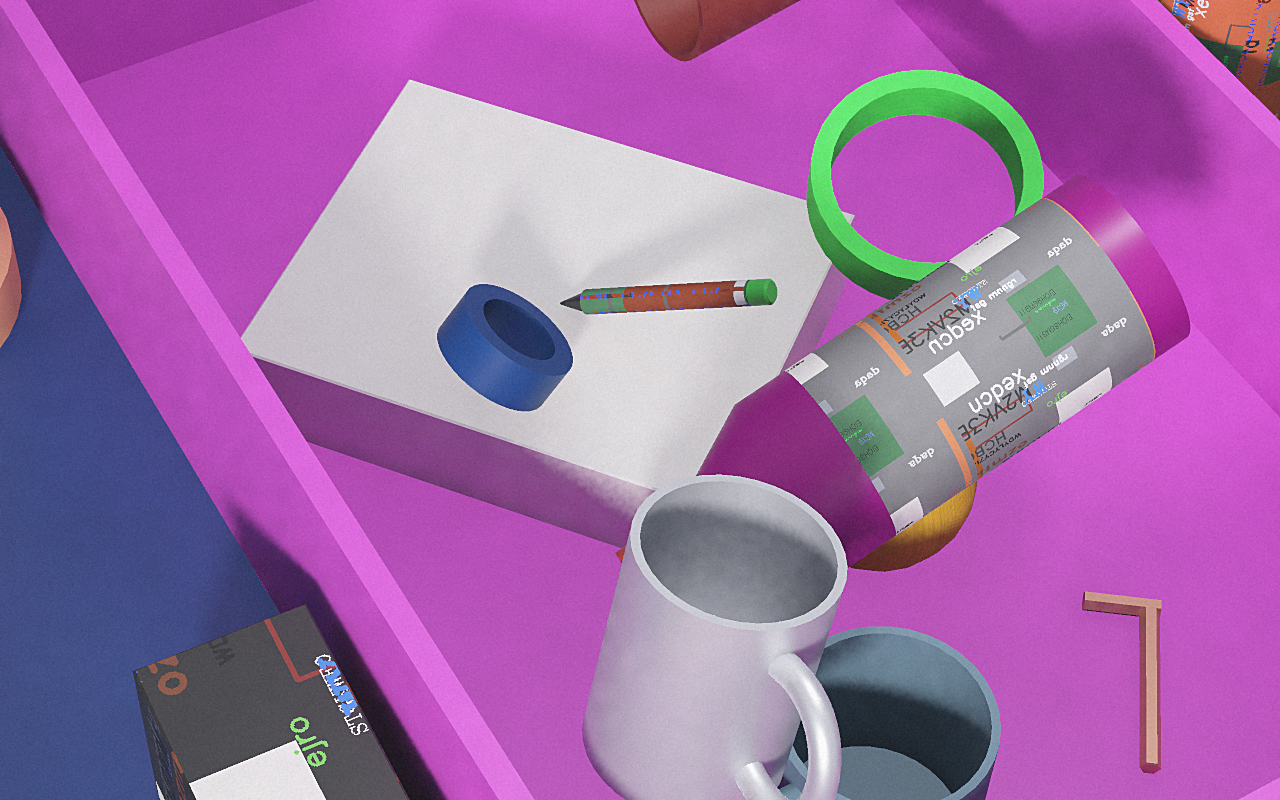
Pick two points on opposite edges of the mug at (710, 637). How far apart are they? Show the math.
Actual size ~ 7.0 cm
Opposite edges: (604, 635), (825, 641)
Apparent size = sqrt((825 - 604)**2 + (641 - 635)**2) = 221 px
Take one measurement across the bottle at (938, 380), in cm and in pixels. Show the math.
Actual size ~ 6.8 cm
Opposite edges: (885, 303), (997, 466)
Apparent size = sqrt((997 - 885)**2 + (466 - 303)**2) = 198 px
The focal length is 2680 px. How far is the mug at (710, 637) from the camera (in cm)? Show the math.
Depth = focal length * actual size / apparent size = 2680 * 7.0 / 221 = 84.9 cm
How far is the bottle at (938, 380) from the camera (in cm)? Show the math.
Depth = focal length * actual size / apparent size = 2680 * 6.8 / 198 = 92.0 cm
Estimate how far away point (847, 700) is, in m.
0.943
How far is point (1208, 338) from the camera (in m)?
1.102
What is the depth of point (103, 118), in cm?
116.2
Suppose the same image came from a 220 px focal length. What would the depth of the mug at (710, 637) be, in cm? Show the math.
Depth = focal length * actual size / apparent size = 220 * 7.0 / 221 = 7.0 cm
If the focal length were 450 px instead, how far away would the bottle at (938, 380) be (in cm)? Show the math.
Depth = focal length * actual size / apparent size = 450 * 6.8 / 198 = 15.5 cm
